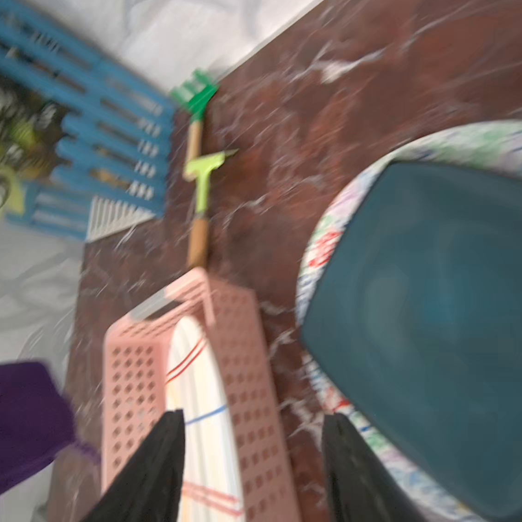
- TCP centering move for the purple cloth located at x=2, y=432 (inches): left by 10 / down by 8
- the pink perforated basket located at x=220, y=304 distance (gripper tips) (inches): 8
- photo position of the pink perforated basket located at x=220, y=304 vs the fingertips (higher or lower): higher
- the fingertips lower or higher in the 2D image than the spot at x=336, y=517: higher
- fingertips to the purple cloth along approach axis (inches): 6
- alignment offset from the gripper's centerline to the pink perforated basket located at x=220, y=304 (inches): left by 1 / down by 4
